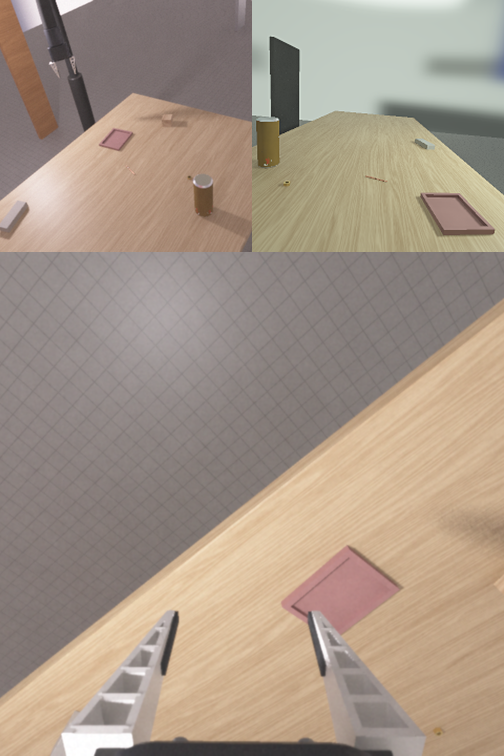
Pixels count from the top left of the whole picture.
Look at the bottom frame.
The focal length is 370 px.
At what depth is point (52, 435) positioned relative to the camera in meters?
1.121

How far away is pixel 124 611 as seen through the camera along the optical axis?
486 millimetres

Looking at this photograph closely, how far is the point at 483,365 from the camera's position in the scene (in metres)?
0.369

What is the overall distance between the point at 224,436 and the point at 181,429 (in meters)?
0.133

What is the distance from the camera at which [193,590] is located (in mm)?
476

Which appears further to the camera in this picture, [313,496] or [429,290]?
[429,290]

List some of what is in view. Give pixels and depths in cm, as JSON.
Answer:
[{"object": "nut", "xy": [437, 732], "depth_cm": 64.0}, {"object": "tray", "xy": [341, 591], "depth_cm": 48.7}]

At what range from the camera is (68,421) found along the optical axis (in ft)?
3.625

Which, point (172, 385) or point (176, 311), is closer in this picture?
point (176, 311)

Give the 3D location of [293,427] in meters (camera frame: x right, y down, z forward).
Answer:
(0.128, -0.238, 1.158)

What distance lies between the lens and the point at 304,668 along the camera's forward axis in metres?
0.557

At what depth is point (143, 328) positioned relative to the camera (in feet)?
3.293

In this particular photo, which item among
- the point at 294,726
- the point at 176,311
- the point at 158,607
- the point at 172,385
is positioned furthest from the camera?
the point at 172,385

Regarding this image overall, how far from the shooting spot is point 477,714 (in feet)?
2.079

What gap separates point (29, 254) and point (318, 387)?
0.818 m

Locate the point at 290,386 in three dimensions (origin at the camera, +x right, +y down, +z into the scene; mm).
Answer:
(110, -346, 1100)

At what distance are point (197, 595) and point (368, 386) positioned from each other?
0.891 m

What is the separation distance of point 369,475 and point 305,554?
12.2 cm
